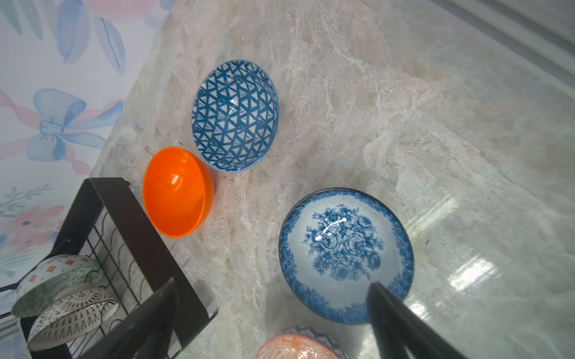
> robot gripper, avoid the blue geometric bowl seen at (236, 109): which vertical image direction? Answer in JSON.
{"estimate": "down"}
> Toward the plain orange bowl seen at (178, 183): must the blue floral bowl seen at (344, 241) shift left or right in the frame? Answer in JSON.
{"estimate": "left"}
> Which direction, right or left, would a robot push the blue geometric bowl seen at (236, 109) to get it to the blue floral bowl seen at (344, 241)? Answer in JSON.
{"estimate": "right"}
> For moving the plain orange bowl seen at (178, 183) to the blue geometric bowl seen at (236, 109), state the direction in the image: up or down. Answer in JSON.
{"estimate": "up"}
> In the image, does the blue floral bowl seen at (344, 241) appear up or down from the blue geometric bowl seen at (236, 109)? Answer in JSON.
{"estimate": "down"}
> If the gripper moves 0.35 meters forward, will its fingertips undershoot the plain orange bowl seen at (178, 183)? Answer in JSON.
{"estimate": false}
